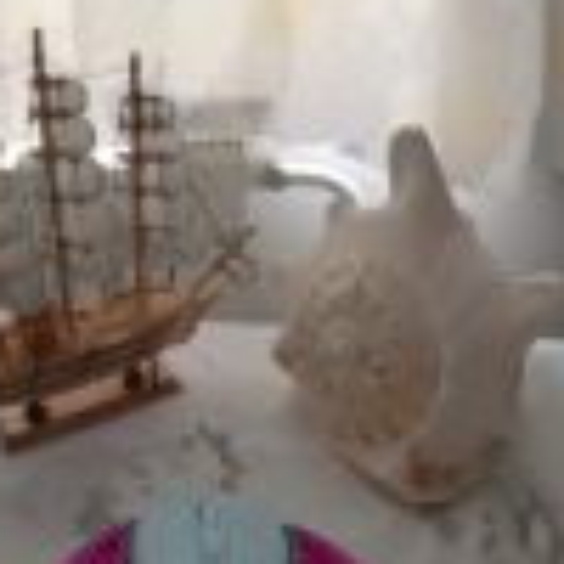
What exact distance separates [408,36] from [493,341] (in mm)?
338

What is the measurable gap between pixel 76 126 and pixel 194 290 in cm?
14.1

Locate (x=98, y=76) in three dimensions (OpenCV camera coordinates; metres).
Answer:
(-0.175, -0.211, 0.439)

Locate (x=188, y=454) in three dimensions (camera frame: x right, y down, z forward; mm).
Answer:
(-55, 104, 283)

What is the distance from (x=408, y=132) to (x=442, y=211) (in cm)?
4.8

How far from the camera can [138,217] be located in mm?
263

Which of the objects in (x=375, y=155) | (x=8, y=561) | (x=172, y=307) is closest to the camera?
(x=8, y=561)

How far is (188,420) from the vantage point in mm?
309

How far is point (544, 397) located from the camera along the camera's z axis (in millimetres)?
359

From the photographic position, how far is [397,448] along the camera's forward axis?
268 mm

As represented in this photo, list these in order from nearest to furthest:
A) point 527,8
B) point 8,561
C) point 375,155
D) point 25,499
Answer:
1. point 8,561
2. point 25,499
3. point 527,8
4. point 375,155

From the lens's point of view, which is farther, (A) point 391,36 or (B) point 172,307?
(A) point 391,36

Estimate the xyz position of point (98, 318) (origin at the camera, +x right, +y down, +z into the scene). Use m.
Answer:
(-0.109, 0.020, 0.281)

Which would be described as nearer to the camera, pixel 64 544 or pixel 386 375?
pixel 64 544

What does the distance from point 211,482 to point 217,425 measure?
47 mm

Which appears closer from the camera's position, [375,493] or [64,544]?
[64,544]

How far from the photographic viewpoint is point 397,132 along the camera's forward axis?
0.880 feet

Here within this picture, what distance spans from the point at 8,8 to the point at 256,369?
1.532 feet

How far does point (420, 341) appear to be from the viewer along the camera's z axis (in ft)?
0.849

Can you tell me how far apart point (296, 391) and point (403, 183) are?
0.500 feet

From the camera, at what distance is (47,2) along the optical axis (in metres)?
0.432

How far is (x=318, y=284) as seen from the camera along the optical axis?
0.974ft

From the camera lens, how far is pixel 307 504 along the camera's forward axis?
258 millimetres
